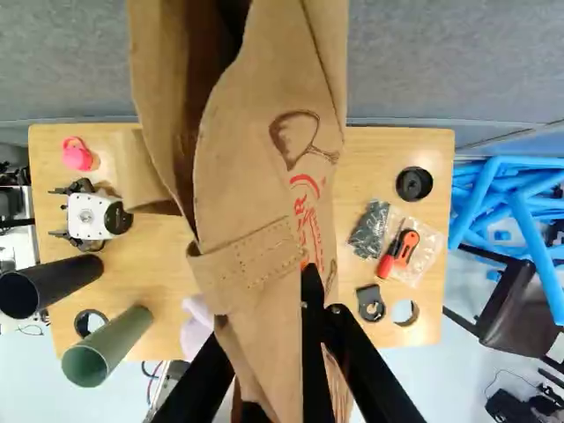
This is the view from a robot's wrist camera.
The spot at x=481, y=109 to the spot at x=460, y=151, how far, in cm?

53.5 cm

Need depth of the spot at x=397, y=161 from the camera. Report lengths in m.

0.544 m

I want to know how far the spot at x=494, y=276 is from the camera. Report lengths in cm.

134.7 cm

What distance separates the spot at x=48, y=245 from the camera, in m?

0.509 m

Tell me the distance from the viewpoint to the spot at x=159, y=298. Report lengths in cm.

54.0 cm

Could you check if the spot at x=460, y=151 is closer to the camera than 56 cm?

nope

